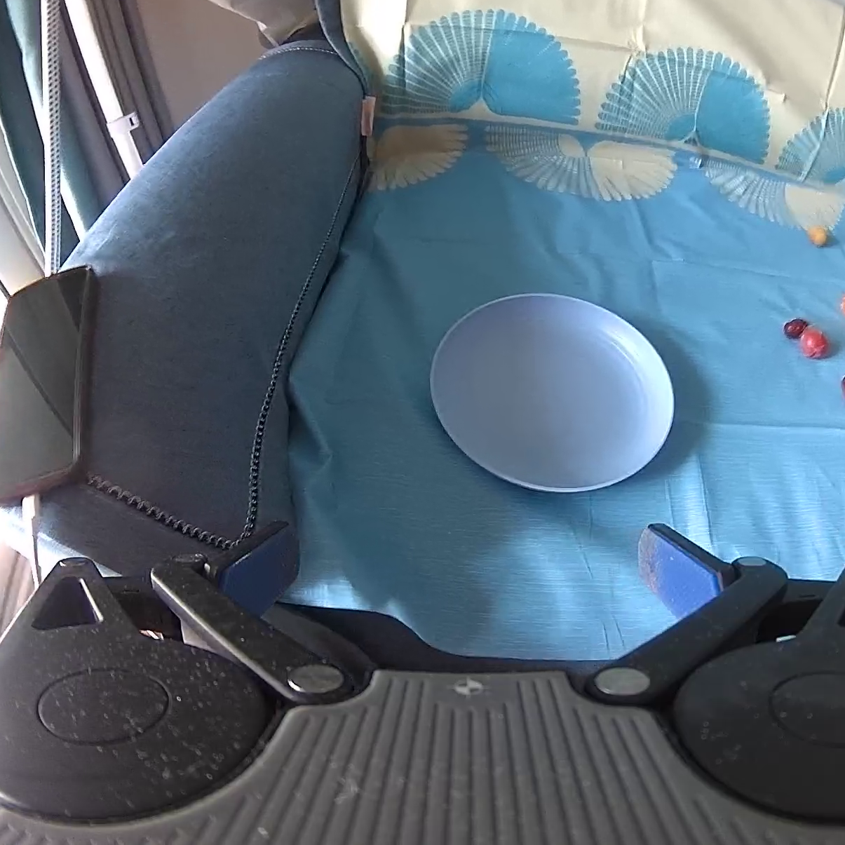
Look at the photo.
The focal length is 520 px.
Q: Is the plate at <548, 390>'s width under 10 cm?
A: no
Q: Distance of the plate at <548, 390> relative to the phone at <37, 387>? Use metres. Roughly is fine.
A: roughly 0.37 m
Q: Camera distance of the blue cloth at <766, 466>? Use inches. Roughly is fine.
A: roughly 15 in
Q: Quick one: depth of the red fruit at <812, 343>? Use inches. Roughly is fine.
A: roughly 18 in
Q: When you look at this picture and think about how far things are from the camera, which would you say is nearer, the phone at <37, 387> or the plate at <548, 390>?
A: the phone
